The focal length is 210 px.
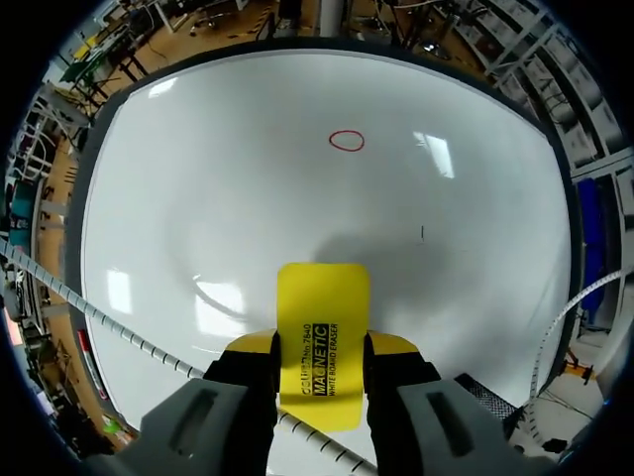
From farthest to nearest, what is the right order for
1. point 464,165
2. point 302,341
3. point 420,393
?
point 464,165 → point 302,341 → point 420,393

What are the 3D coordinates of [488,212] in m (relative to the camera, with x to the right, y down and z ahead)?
(0.188, -0.034, 0.178)

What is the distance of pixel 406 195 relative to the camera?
174 millimetres

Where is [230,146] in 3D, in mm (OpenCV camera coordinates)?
(-88, -92, 171)

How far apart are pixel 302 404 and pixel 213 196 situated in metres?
0.173

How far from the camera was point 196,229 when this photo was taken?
0.536ft

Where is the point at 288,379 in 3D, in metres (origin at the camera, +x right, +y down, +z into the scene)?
(-0.017, 0.070, 0.090)

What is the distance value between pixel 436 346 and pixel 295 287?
16.2 cm

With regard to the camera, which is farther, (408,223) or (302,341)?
(408,223)

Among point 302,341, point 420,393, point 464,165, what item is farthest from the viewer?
point 464,165

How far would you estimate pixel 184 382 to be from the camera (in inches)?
5.85

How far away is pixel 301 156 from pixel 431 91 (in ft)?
0.649

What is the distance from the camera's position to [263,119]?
0.572 ft

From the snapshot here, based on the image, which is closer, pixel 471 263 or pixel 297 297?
pixel 297 297

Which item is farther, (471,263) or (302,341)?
(471,263)

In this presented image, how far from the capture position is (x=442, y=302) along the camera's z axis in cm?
16.8

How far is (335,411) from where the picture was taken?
8.6cm

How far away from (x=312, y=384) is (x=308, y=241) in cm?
10.7

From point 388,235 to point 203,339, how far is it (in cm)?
19.1

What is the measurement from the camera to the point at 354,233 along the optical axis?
0.169 metres

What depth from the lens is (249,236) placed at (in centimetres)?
16.5

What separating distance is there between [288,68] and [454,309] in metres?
0.319

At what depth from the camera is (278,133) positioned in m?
0.174
